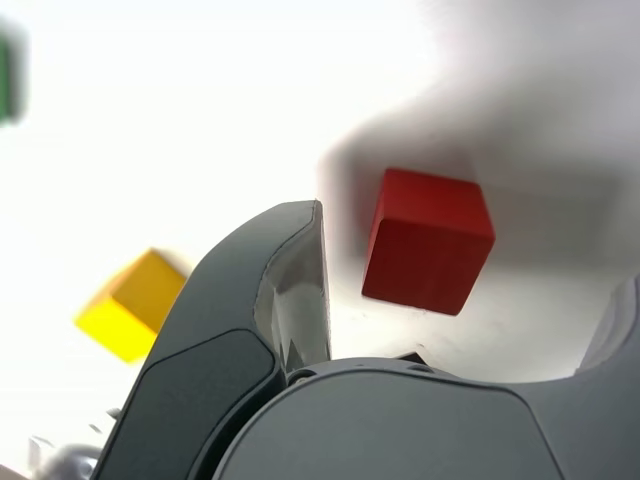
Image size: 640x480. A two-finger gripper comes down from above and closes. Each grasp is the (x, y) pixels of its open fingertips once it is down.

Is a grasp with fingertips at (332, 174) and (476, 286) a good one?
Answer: Yes

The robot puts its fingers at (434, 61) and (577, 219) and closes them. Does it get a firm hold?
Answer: No

